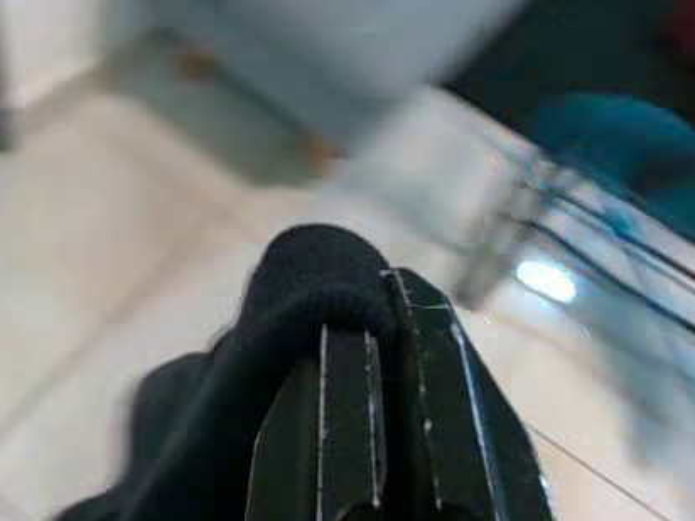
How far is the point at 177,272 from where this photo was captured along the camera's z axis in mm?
1025

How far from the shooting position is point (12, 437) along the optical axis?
34.34 inches

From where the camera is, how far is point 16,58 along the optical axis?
941mm

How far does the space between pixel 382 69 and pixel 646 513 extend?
776 millimetres

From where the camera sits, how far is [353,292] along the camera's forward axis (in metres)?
0.09

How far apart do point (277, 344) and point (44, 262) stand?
988mm

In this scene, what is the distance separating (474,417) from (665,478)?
1200 mm

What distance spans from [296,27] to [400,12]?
0.523 ft

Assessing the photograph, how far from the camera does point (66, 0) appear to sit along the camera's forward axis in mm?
954

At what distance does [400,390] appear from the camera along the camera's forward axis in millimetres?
80

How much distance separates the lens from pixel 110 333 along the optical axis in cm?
95.7

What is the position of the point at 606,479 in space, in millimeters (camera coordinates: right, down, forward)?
(398, 336, 1087)

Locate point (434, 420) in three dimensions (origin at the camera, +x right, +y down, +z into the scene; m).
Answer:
(0.009, 0.016, 0.072)

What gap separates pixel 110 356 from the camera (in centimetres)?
94.4

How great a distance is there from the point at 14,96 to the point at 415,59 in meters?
0.59

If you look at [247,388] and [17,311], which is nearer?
[247,388]

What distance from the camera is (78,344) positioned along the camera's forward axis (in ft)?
3.08

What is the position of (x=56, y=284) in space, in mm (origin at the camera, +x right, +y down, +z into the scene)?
(-415, 33, 967)

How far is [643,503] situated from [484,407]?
3.788ft

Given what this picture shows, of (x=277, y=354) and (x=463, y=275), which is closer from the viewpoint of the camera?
(x=277, y=354)
